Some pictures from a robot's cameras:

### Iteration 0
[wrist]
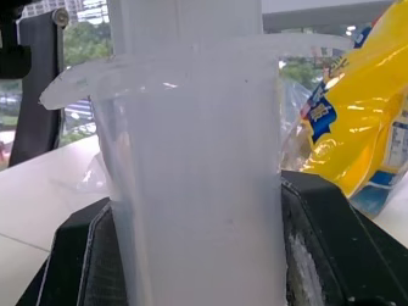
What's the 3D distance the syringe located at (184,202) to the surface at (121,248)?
That's roughly 1.7 centimeters.


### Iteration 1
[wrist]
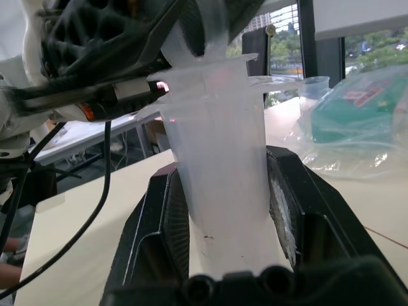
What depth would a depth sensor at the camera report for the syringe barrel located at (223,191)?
Depth: 8.4 centimeters.

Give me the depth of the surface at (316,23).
Its depth is about 82.0 centimeters.

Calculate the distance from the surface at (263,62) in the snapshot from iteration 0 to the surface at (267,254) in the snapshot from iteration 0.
Just about 3.3 centimeters.

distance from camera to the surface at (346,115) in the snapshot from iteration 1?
I'd estimate 40.6 centimeters.

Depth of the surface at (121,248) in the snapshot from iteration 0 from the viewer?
I'd estimate 8.8 centimeters.

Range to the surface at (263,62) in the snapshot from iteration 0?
The camera is 8.0 centimeters from the surface at (263,62) in the snapshot from iteration 0.

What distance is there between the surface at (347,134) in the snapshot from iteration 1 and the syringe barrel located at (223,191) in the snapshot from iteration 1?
I get 37.8 centimeters.

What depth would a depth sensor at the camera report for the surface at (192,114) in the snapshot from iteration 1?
7.7 centimeters from the camera.

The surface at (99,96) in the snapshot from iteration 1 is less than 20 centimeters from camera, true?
yes

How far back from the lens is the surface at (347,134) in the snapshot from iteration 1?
Maybe 38.9 centimeters.

